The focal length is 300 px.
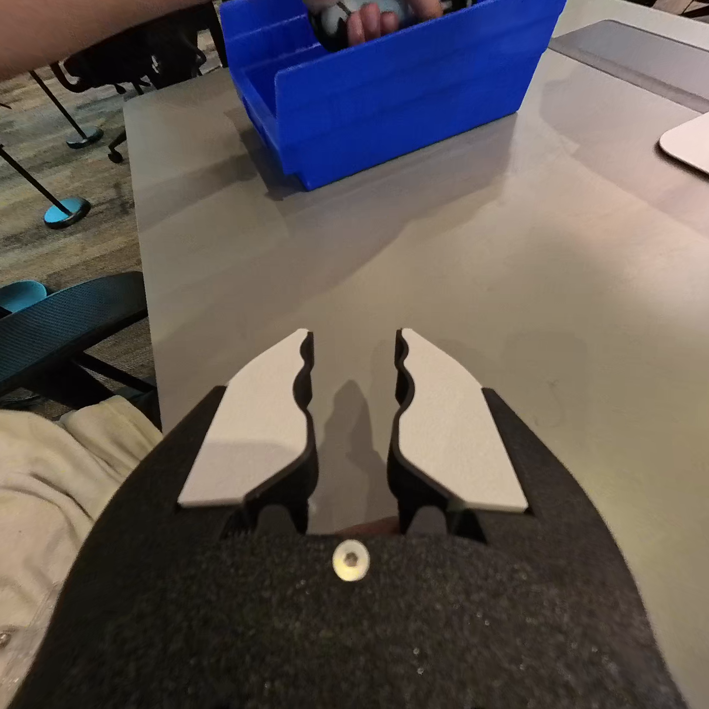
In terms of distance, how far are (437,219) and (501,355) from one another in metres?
0.15

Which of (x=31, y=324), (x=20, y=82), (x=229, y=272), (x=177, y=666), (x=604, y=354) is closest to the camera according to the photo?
(x=177, y=666)

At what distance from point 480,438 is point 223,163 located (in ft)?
1.40

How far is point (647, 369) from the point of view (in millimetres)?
191

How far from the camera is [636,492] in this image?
16.0cm

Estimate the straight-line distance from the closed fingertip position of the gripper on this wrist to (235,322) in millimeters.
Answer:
143

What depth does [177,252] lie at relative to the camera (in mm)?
294

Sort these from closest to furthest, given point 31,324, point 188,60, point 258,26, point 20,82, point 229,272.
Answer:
point 229,272, point 31,324, point 258,26, point 188,60, point 20,82

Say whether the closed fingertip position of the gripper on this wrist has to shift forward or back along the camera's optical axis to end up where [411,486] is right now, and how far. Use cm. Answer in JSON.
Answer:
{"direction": "back", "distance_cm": 7.4}

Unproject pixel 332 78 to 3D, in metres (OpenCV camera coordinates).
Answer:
(-0.018, -0.221, 0.238)

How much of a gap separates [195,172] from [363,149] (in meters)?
0.21

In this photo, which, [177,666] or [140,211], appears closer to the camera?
[177,666]

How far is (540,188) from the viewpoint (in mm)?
281

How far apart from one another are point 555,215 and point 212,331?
0.31 meters

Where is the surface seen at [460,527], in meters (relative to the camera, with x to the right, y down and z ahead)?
(0.023, 0.037, 0.064)

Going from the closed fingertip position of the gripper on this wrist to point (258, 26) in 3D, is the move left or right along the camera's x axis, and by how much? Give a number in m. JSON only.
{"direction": "left", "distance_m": 0.109}

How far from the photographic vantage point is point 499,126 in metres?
0.34

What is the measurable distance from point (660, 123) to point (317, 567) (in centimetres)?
49.4

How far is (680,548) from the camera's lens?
0.15 meters

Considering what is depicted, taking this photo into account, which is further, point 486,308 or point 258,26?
point 258,26

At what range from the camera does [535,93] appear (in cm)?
35.9

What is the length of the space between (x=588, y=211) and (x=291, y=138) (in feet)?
0.88

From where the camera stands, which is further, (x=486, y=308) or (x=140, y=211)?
(x=140, y=211)

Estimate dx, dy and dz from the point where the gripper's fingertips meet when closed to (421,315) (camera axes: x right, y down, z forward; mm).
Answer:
(52, -21, 86)

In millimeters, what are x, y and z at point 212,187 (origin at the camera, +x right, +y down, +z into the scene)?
(-163, -191, 340)

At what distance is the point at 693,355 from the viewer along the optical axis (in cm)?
19.2

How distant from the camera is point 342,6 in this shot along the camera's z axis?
26.4 centimetres
